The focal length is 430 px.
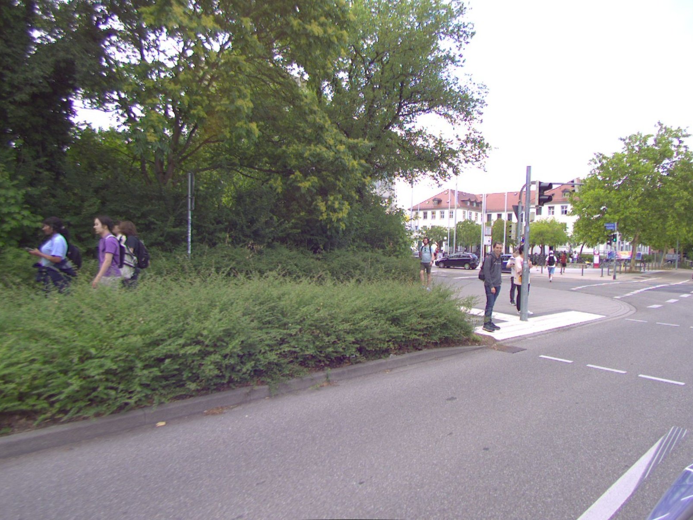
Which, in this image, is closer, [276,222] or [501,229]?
[276,222]

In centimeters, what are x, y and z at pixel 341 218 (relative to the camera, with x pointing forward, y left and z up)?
(1444, 17, 135)

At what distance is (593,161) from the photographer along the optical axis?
37733 millimetres

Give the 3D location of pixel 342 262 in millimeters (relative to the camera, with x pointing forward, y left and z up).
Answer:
(13704, 132, -86)

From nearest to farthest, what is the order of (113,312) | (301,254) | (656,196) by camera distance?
(113,312) → (301,254) → (656,196)

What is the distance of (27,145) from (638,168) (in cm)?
3990

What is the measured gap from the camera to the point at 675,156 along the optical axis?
35.3 metres

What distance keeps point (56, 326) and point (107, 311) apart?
1.77 ft

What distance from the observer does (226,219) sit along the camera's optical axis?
42.9 feet

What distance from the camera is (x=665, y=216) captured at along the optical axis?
3812 cm

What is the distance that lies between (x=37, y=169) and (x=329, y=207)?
8088mm

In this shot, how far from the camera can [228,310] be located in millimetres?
4473

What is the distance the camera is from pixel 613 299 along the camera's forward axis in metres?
15.3

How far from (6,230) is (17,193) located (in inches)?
32.1

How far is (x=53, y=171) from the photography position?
11870 millimetres

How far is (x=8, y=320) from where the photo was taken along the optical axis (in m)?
3.93

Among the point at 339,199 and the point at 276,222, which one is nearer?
the point at 276,222

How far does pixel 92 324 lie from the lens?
378 centimetres

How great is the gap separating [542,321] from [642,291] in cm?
1245

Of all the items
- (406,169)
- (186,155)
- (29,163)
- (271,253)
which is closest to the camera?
(29,163)

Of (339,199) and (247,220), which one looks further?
(339,199)

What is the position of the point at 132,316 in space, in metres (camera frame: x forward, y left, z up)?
(4.33, 2.13, -0.55)

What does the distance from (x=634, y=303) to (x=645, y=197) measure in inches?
1007
